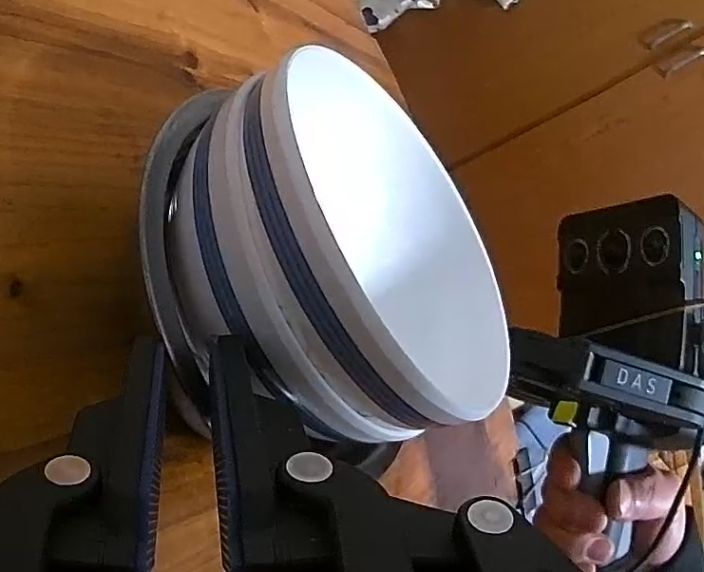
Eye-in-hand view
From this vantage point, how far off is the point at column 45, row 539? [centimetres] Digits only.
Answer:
6.0
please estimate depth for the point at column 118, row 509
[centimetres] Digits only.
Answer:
7.1
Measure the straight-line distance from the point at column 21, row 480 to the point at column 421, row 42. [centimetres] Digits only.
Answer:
111.1
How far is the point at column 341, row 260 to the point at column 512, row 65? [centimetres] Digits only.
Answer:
100.9
